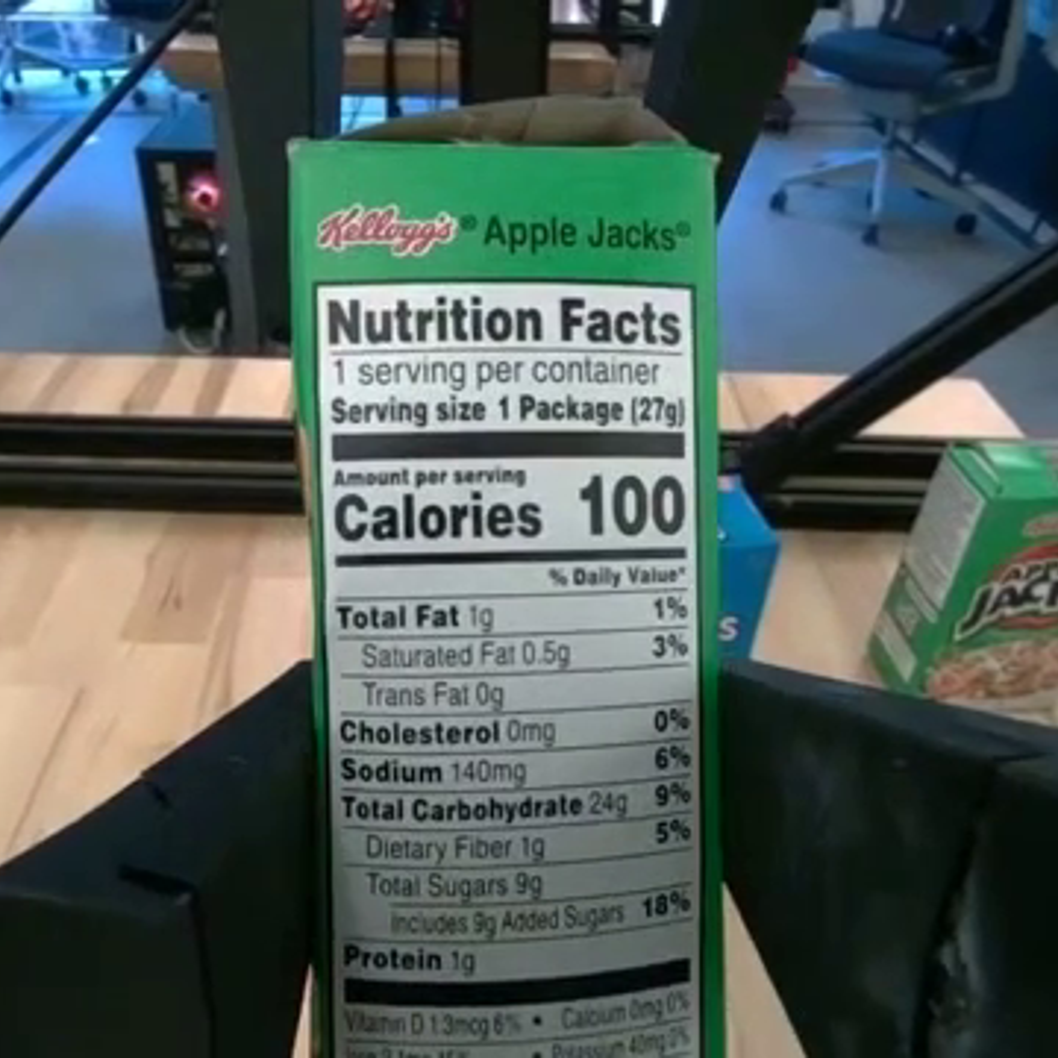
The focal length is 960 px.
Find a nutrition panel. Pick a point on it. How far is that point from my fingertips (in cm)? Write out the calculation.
Where the fingertips would meet: pixel (509, 705), depth ≈ 11.0 cm
Nutrition panel: pixel (506, 677), depth ≈ 9.1 cm
Ahead = object depth − fingertip depth = 9.1 − 11.0 = -1.9 cm
Right of the fingertips ≈ -0.2 cm
Down from the fingertips ≈ -0.6 cm
Total distance = √(ahead² + right² + down²) = √((-1.9)² + (-0.2)² + (-0.6)²) = 2.0 cm
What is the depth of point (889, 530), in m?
0.543
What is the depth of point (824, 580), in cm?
50.9
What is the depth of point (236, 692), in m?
0.445
